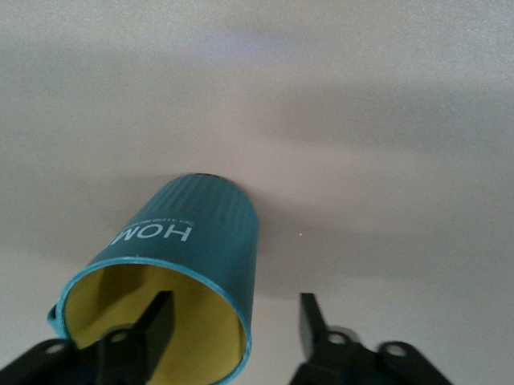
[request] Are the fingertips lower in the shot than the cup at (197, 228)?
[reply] yes
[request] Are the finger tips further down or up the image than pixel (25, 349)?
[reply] up
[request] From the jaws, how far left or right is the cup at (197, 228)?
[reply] 0.018 m left
